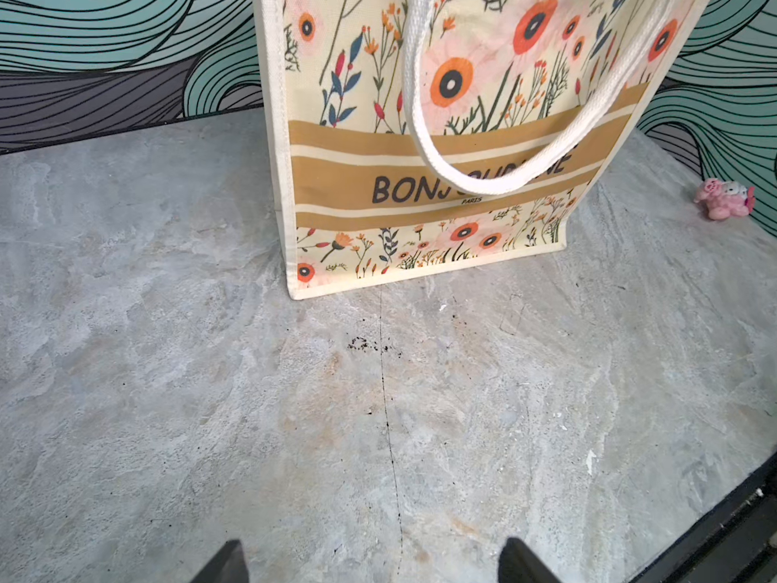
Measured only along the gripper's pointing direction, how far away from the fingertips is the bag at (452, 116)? 24.1cm
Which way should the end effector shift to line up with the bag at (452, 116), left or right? right
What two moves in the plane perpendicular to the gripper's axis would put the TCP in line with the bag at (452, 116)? right 5.6cm, then up 10.1cm
